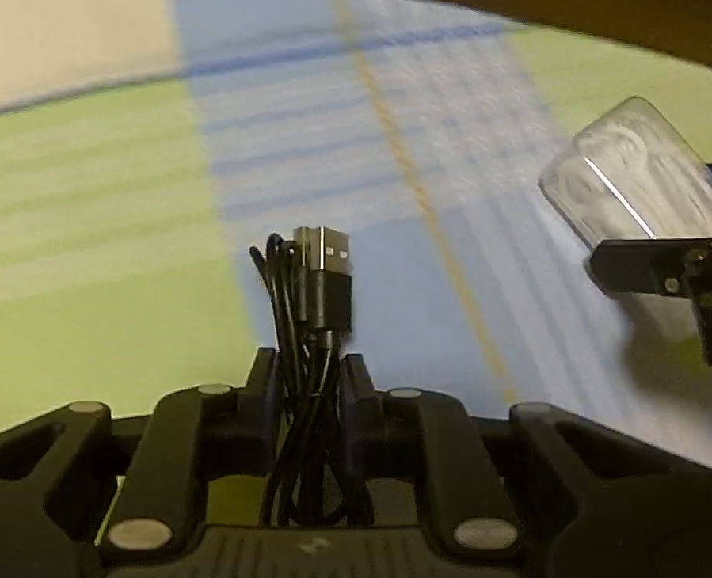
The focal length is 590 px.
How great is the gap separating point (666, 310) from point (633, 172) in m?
0.06

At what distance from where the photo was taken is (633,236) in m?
0.20

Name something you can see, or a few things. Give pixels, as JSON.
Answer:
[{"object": "bundled black USB cable", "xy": [314, 306]}]

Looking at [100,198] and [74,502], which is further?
[100,198]

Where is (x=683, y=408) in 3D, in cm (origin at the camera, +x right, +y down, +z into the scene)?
(13.1, 5.1, 20.9)

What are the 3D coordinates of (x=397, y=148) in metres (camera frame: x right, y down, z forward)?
(0.016, -0.053, 0.220)

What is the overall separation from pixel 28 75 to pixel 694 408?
0.983 ft

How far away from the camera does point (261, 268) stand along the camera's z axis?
7.37 inches

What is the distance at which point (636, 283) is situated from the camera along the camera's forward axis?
18.6 cm

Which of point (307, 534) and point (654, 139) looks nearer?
point (307, 534)

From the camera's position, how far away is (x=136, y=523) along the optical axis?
0.06m

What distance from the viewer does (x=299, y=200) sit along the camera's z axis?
0.20 m

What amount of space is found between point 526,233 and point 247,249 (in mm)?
104

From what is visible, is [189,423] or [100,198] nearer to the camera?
[189,423]

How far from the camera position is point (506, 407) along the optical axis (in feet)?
0.64

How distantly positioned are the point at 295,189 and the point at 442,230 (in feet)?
0.18

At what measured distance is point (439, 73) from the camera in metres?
0.23

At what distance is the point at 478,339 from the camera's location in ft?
0.67
